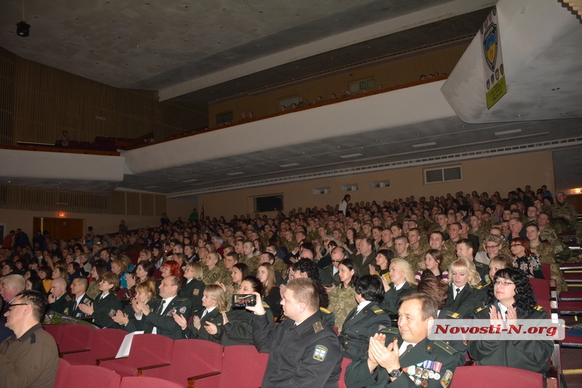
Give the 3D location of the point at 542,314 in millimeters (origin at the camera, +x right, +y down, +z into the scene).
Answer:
(1357, 654, 2416)

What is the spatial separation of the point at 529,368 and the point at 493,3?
10.4 meters

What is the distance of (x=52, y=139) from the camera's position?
13.9m

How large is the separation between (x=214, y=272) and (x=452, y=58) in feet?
34.5

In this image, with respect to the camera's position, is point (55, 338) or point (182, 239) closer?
point (55, 338)

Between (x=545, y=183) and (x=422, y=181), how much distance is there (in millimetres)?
3143

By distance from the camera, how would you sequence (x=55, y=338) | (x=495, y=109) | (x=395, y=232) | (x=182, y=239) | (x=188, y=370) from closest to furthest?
(x=188, y=370), (x=55, y=338), (x=395, y=232), (x=495, y=109), (x=182, y=239)

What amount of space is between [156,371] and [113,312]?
136cm

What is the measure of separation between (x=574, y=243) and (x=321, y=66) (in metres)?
9.84

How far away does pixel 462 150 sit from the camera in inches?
472

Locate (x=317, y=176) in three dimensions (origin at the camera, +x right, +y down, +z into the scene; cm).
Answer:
(87, -59, 1473)

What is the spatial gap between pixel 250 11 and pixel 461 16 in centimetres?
517

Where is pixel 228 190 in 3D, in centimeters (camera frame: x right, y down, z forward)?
(-232, -15, 1667)

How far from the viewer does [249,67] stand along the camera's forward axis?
13812 mm

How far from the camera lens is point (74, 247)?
10266mm

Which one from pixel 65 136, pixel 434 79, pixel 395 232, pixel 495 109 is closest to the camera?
pixel 395 232

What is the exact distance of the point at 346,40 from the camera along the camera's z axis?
12.2m

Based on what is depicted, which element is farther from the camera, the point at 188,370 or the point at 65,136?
the point at 65,136

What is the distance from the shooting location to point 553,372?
2.16 meters

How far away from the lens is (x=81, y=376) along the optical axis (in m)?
2.55

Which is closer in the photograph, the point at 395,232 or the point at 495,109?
the point at 395,232

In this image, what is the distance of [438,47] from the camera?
12.9 m

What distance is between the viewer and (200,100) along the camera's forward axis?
17219 millimetres
